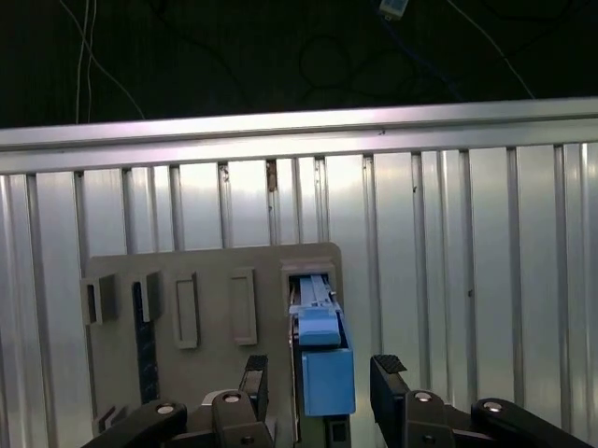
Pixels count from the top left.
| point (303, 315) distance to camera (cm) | 16 |
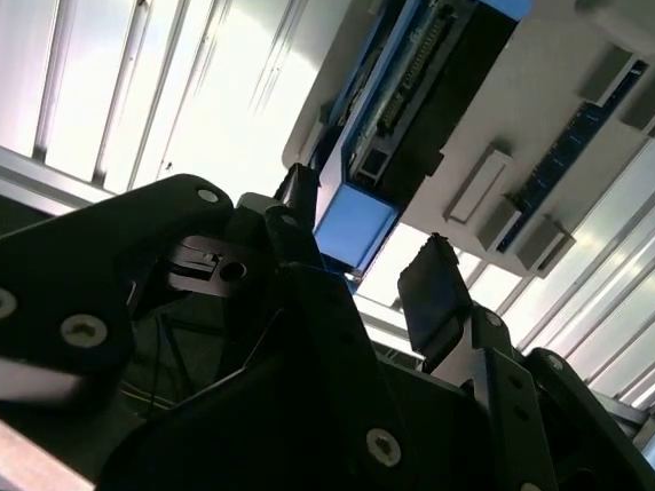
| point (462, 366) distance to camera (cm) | 11 |
